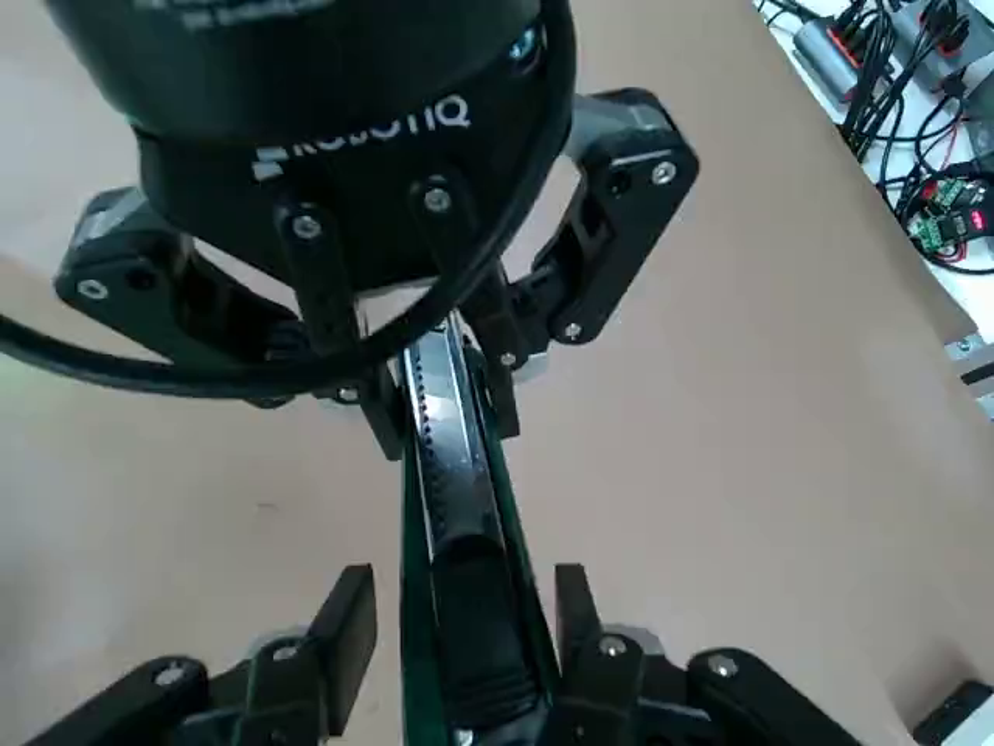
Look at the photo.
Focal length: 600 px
**How far is the utility knife located at 462,521 from where the fingertips are?
(A) 1.5cm
(B) 3.0cm**
B

